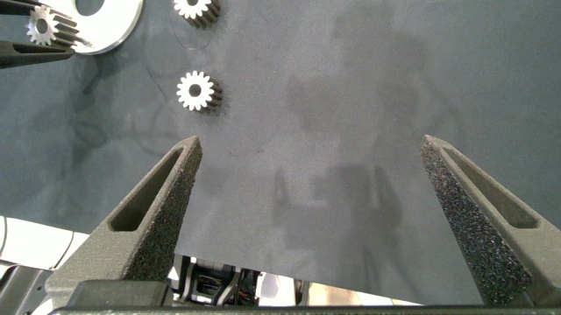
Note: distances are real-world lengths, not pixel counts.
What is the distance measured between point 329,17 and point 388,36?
6.4 cm

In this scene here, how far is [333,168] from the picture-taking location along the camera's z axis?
0.296 m

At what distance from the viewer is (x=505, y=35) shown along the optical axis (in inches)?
10.61

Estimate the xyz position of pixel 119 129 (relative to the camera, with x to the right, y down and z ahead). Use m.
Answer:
(-0.198, -0.035, 0.340)

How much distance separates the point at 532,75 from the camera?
0.265m

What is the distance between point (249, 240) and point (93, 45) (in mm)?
296

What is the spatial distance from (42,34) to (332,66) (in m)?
0.300

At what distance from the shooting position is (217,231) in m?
0.317

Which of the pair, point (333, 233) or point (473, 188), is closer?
point (473, 188)

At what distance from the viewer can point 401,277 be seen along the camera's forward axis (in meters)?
0.282

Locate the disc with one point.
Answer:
(114, 26)

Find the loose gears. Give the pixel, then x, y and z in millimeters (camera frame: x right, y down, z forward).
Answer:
[195, 90], at (-96, -72, 305)

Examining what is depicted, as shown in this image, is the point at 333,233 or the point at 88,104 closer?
the point at 333,233

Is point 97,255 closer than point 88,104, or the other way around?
point 97,255

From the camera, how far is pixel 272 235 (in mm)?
306

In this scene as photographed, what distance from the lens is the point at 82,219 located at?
34.8 centimetres

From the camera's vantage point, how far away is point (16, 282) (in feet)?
1.274

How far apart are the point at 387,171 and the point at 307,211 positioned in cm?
9.1

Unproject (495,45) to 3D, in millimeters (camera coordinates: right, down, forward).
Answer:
(203, -109, 271)
